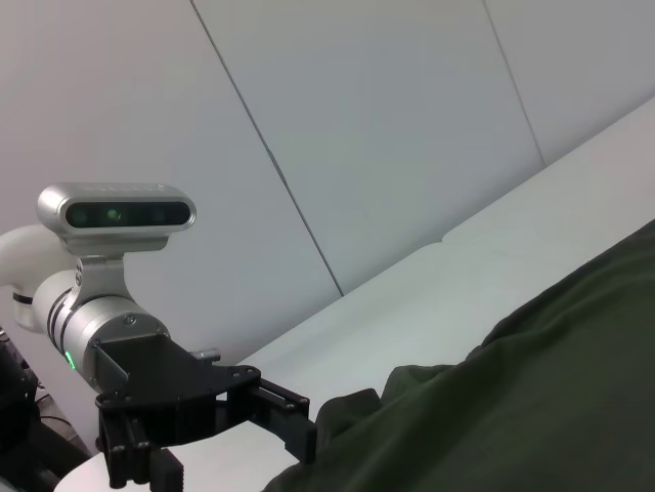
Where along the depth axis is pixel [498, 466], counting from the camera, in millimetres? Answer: 428 millimetres
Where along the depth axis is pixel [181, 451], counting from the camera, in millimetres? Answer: 679 millimetres
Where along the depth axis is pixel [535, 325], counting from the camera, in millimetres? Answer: 569 millimetres
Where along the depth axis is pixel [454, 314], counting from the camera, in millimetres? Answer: 667 millimetres
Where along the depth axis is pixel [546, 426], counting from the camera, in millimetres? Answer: 442 millimetres
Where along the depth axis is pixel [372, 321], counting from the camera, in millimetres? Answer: 751 millimetres
